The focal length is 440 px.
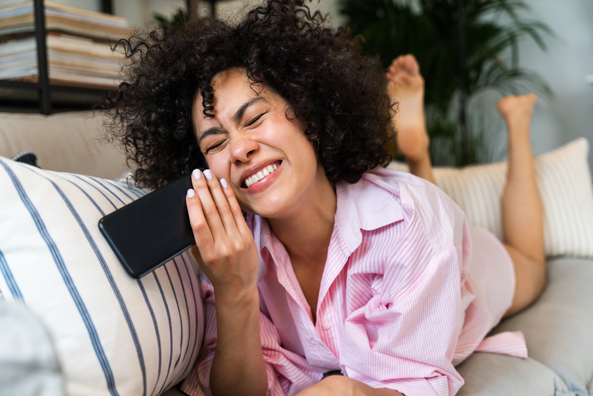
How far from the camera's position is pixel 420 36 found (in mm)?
2721

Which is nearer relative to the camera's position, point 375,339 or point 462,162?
point 375,339

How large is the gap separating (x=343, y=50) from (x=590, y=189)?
3.66 ft

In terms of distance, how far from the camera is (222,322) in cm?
77

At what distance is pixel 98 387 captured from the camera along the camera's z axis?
51 centimetres

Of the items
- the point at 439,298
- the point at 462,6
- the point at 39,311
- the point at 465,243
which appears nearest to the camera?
the point at 39,311

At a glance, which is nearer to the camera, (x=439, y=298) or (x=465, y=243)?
(x=439, y=298)

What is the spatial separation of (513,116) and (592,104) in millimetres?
1537

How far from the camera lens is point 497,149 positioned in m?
2.94

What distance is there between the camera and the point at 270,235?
0.95 metres

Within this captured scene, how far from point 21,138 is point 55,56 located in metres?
0.56

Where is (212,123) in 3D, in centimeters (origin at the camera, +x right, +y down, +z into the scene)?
(-15, -13, 79)

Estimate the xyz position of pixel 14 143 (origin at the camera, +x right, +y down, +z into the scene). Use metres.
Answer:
(-0.59, -0.11, 0.91)

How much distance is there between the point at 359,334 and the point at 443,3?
254cm

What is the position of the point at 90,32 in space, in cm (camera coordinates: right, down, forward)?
(-68, -55, 145)

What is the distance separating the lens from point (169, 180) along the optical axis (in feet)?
3.33

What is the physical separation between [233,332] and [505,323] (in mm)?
830

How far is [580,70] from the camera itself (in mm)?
2660

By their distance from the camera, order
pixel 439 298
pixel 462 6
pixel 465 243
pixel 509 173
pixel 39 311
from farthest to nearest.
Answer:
pixel 462 6, pixel 509 173, pixel 465 243, pixel 439 298, pixel 39 311

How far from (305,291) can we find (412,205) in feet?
1.08

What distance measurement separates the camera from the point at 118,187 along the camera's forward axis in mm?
766

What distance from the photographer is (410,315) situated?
29.4 inches

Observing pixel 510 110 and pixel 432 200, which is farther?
pixel 510 110
